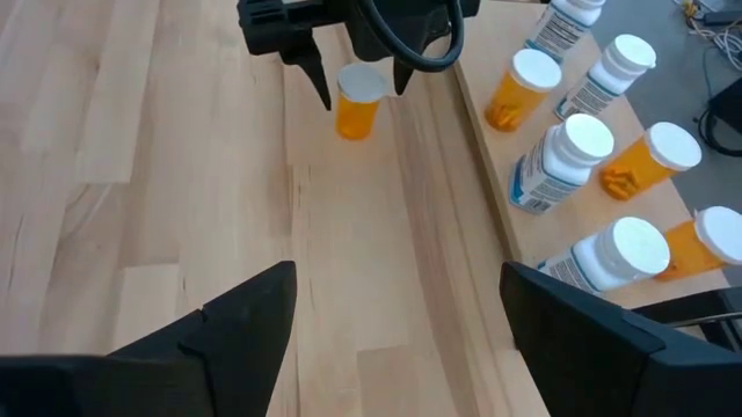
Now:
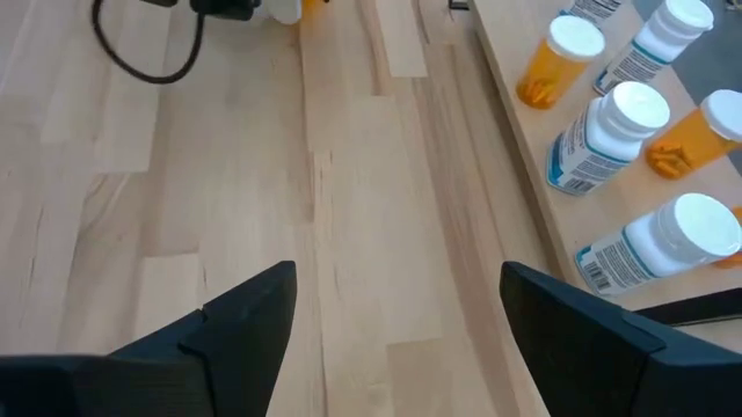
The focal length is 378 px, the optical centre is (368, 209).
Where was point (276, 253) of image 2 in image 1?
[255, 264]
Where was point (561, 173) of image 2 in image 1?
[522, 193]
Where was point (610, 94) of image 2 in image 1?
[563, 125]
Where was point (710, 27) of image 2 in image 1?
[652, 65]
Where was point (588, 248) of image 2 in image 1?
[543, 263]
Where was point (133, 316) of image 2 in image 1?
[113, 325]
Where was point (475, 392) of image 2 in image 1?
[439, 396]
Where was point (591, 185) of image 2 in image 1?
[548, 205]
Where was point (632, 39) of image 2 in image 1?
[587, 72]
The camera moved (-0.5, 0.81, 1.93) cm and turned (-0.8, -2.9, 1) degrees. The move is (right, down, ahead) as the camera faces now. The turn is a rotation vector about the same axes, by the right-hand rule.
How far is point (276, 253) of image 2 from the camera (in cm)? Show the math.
In image 1: (255, 264)
Lens distortion: small
Without the rotation = (255, 264) rotated by (0.8, 2.9, -1) degrees = (277, 260)
Disparity in y = 260 − 253 = 7 px, too small to triangulate
Estimated depth ≈ 30.7 cm
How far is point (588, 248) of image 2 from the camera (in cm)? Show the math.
In image 1: (543, 263)
Lens distortion: small
Without the rotation = (543, 263) rotated by (0.8, 2.9, -1) degrees = (567, 256)
Disparity in x = 567 − 588 = -21 px
Pixels from centre = 567 − 368 = 199 px
Depth = (focal length × move right − pixels from centre × move ahead) ÷ disparity = (378 × (-0.5) − 199 × 1.93) ÷ (-21) = (-189 − 384.07) ÷ (-21) = -573.07 ÷ (-21) = 27.3 cm
